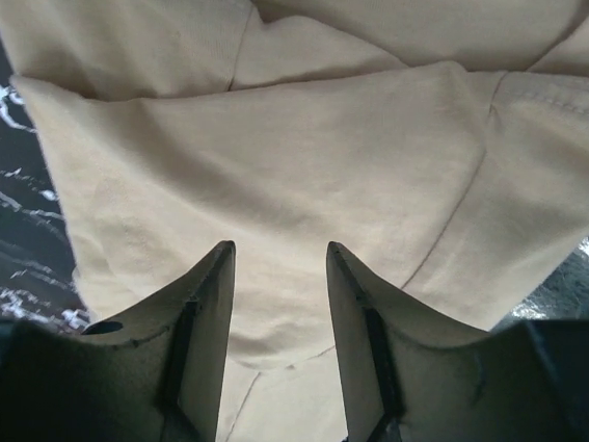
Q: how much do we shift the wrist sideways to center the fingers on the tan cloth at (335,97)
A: right 2.0 centimetres
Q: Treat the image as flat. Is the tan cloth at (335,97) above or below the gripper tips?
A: above
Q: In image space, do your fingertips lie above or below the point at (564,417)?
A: above
